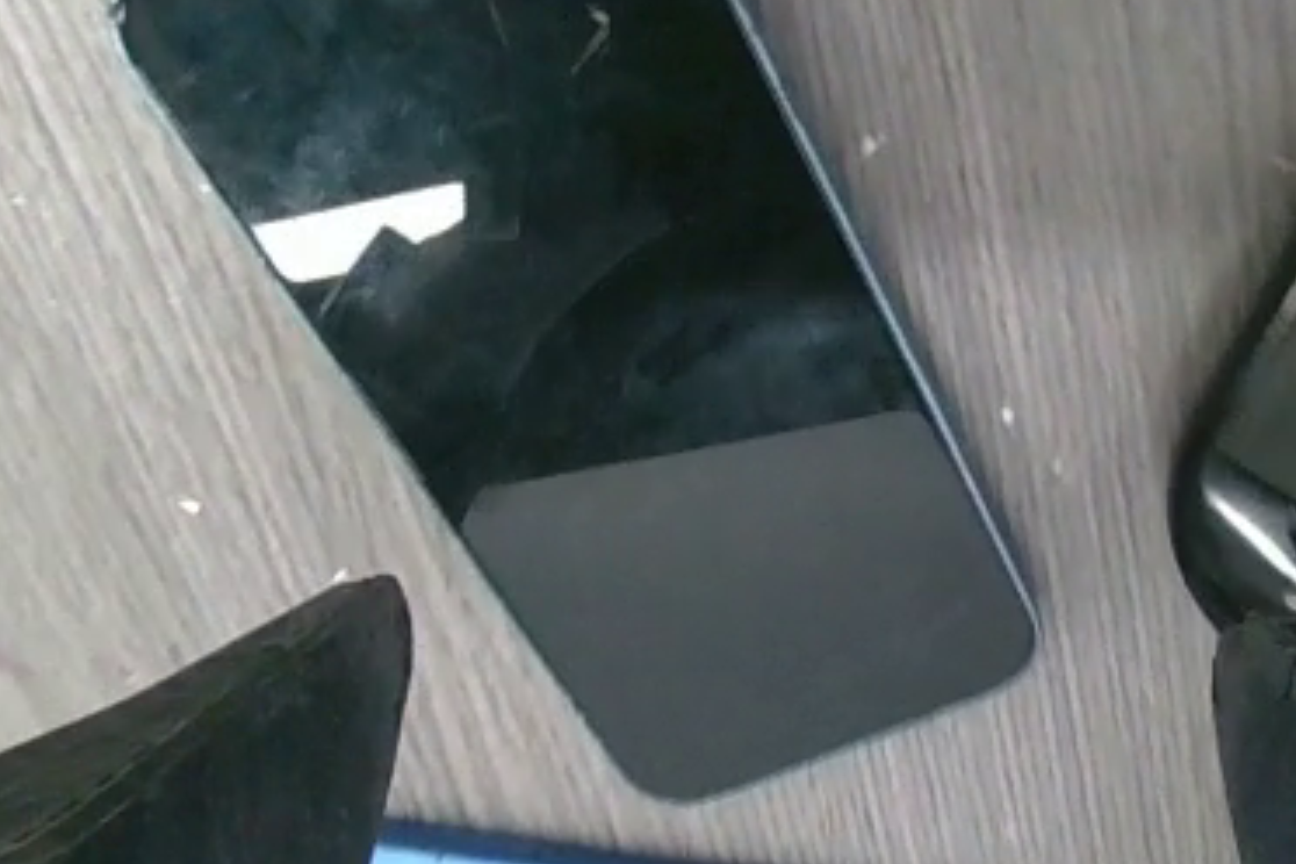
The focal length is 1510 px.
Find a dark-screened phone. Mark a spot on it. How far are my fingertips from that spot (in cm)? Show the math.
Where the fingertips would meet: at (798, 629), depth ≈ 14.9 cm
Dark-screened phone: at (569, 283), depth ≈ 20.2 cm
Forward = object depth - fingertip depth = 20.2 - 14.9 = 5.3 cm
Right of the fingertips ≈ -3.2 cm
Down from the fingertips ≈ -4.0 cm
Total distance = √(forward² + right² + down²) = √(5.3² + (-3.2)² + (-4.0)²) = 7.4 cm
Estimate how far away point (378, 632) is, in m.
0.144
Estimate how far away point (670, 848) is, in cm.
25.5
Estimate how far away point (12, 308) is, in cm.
20.5
